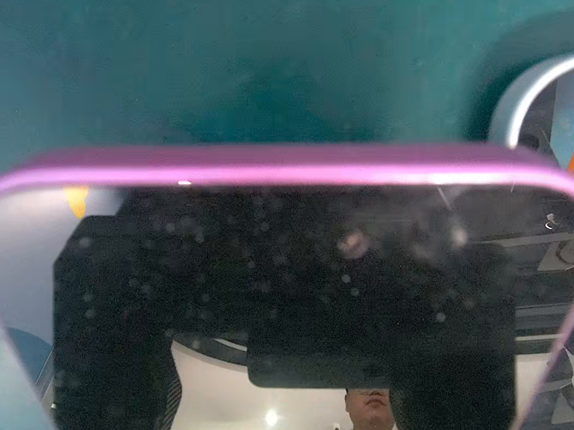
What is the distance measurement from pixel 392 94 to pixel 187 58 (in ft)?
0.122

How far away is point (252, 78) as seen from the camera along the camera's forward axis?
0.215 ft

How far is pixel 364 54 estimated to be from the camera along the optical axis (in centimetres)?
6.5

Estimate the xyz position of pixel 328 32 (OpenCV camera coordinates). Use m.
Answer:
(0.007, -0.030, 0.064)

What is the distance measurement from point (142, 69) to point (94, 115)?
12 mm

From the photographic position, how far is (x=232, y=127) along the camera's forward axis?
6.8 centimetres

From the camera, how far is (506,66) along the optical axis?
2.62 inches

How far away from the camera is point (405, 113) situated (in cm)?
6.8

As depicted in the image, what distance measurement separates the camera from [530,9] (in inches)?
2.50

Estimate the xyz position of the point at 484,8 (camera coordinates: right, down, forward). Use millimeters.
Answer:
(34, -33, 63)

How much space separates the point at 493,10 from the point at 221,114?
0.050 metres

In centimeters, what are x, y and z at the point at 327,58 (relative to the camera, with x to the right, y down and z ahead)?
(0.7, -2.6, 6.5)

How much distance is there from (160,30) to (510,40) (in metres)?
0.061

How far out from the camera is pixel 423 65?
6.6 centimetres

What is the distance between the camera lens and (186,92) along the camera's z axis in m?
0.066

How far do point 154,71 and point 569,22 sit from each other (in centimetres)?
7.3

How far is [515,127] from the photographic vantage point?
0.065m
